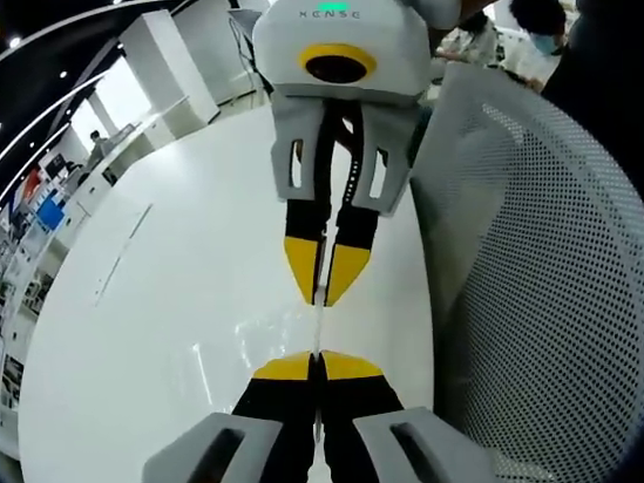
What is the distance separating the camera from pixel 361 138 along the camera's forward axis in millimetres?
129

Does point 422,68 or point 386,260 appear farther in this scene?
point 386,260

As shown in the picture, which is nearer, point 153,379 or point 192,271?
point 153,379

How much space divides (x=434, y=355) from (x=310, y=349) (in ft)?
0.376

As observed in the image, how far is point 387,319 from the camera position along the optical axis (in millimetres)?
212

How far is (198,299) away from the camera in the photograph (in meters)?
0.284

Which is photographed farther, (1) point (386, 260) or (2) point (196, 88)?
(2) point (196, 88)

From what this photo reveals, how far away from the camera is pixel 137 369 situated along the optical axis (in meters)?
0.232

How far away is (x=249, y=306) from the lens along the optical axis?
0.260 m

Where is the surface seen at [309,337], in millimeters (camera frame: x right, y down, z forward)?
(-11, 89, 221)

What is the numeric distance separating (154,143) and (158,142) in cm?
8.9

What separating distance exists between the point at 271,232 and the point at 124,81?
5.761 m

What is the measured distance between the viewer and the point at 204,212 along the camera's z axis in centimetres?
40.7

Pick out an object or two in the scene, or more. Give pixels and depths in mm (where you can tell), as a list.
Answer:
- white round table (163,342): 253 mm
- perforated mesh chair (550,307)
- thin clear plastic resealable bag (317,325)
- glossy white table (163,307): 291 mm

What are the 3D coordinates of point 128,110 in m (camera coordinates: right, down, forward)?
(-4.114, -2.811, 3.557)

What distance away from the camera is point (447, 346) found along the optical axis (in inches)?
7.46

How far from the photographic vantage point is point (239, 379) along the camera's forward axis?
207 mm

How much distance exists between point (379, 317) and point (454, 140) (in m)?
0.197
